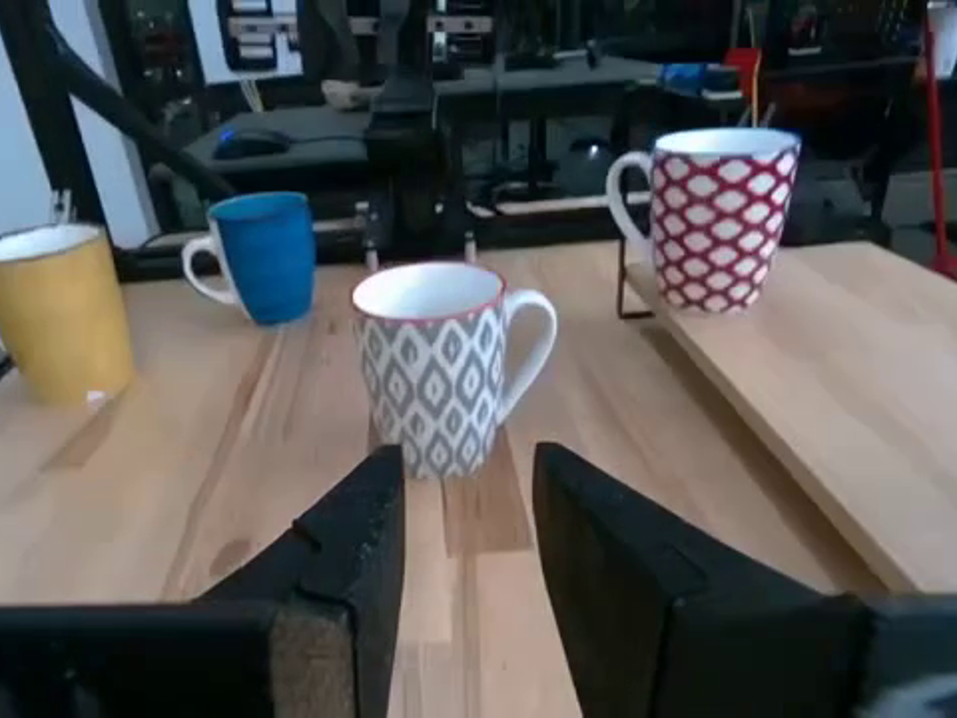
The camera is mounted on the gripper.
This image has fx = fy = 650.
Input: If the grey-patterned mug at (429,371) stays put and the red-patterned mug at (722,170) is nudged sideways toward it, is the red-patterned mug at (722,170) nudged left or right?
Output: Left.
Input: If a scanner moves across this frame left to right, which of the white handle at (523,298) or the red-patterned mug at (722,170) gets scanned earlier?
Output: The white handle.
